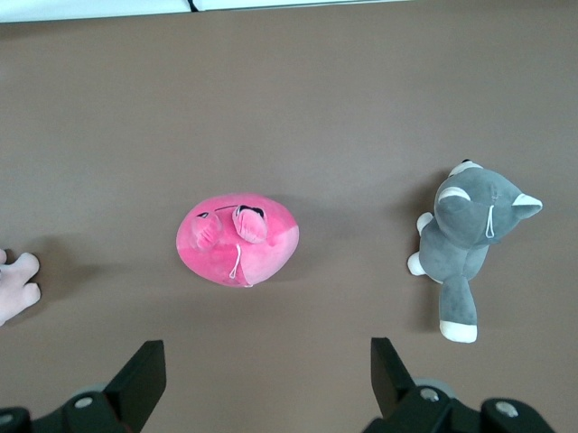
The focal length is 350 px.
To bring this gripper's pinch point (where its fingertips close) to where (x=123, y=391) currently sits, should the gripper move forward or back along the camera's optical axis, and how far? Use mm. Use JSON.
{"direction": "back", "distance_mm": 51}

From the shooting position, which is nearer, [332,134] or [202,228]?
[202,228]

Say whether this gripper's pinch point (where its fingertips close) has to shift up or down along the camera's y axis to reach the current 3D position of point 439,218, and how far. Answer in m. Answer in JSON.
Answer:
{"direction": "up", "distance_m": 0.058}

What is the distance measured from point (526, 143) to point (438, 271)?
289mm

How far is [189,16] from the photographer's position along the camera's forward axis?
0.62 m

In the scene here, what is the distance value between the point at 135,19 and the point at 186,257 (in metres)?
0.45

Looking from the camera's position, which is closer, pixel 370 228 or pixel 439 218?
pixel 439 218

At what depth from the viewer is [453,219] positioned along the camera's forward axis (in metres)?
0.49

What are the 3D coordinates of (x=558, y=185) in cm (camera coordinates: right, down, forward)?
(47.5, -5.8, 61.5)

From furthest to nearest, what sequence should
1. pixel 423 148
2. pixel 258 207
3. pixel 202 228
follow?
pixel 423 148 > pixel 258 207 > pixel 202 228

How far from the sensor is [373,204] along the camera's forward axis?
62.3 centimetres

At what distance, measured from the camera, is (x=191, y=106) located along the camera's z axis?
623 millimetres

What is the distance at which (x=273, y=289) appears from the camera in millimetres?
631

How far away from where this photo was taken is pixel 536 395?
2.061 ft

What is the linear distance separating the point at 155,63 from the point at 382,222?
49.6cm

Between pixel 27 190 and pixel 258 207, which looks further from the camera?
pixel 27 190

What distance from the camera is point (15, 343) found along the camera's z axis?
0.64 meters

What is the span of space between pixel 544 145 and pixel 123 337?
83.4 centimetres

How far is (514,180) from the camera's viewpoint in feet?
2.02

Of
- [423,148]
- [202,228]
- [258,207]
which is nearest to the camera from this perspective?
[202,228]

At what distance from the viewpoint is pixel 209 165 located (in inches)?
24.60

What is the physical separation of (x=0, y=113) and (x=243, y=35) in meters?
0.46

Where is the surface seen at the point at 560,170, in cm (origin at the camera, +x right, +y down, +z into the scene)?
(47.8, -8.4, 61.4)

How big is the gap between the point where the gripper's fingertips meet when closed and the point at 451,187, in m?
0.41

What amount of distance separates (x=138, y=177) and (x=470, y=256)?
57.0cm

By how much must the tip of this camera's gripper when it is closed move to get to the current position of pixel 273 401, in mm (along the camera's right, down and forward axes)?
(-22, 279, 474)

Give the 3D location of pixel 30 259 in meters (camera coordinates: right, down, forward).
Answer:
(-0.465, 0.074, 0.617)
